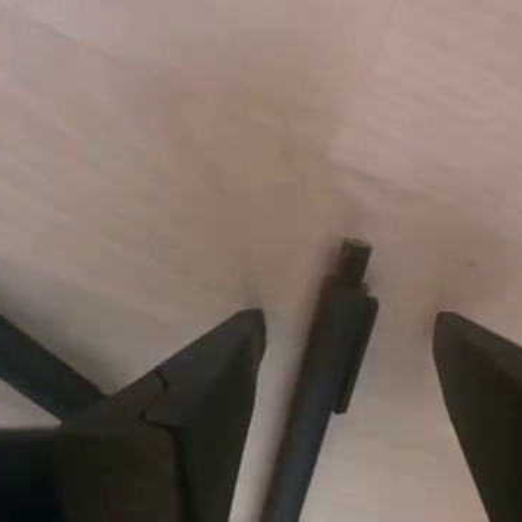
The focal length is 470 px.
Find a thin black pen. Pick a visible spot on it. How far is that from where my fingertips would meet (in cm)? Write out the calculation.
Where the fingertips would meet: at (353, 338), depth ≈ 10.9 cm
Thin black pen: at (328, 355), depth ≈ 10.2 cm
Forward = object depth - fingertip depth = 10.2 - 10.9 = -0.7 cm
Right of the fingertips ≈ -0.6 cm
Down from the fingertips ≈ 0.3 cm
Total distance = sqrt(forward^2 + right^2 + down^2) = sqrt((-0.7)^2 + (-0.6)^2 + 0.3^2) = 1.0 cm
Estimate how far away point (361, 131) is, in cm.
9.1
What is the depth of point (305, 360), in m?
0.105
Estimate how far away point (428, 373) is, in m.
0.109
